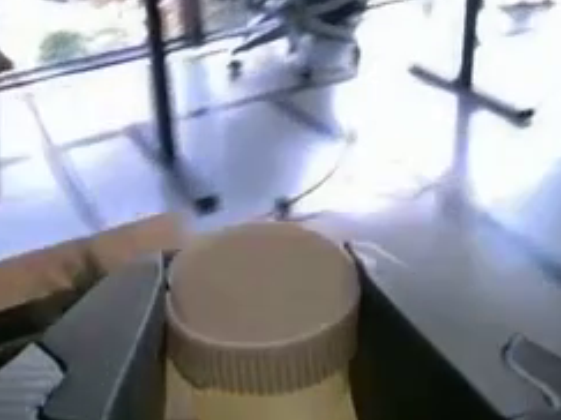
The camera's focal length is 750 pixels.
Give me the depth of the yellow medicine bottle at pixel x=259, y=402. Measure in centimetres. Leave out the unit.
9.3
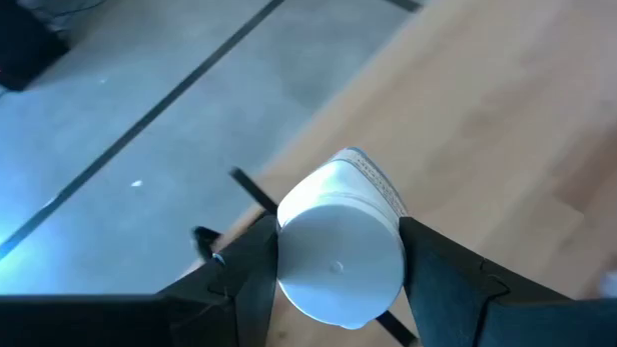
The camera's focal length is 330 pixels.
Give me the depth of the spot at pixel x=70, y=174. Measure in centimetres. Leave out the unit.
173.5
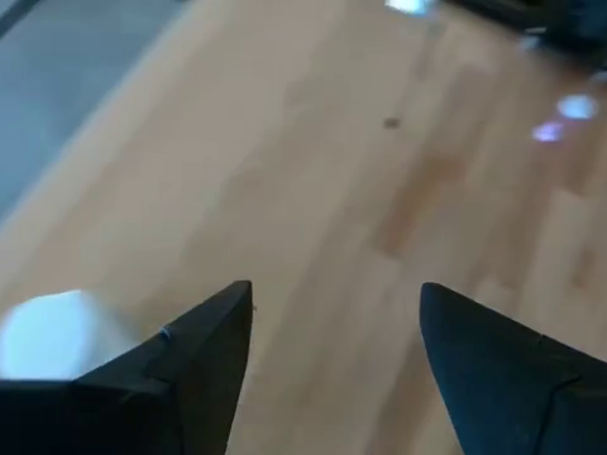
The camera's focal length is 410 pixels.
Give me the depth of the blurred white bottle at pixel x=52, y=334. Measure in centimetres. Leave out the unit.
17.0
